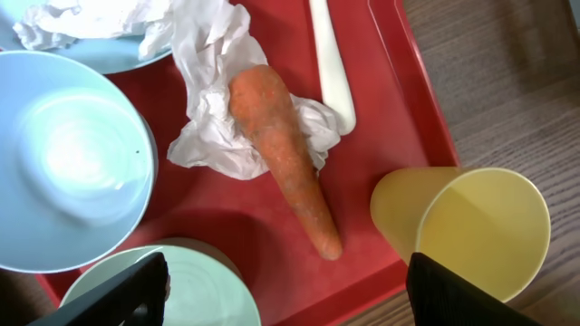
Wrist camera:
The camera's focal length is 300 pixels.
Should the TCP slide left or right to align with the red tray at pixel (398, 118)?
Right

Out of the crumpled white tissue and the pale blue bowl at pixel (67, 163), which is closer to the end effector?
The crumpled white tissue

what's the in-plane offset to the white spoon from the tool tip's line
2.9 centimetres to the right and 4.5 centimetres up

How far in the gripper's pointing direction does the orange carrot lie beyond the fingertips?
9.7 centimetres

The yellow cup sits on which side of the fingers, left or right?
Right

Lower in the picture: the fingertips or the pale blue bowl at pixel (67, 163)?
The fingertips

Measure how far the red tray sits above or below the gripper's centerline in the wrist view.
0.5 centimetres up

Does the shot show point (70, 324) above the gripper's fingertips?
No

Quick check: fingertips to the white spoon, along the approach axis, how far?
14.6 centimetres

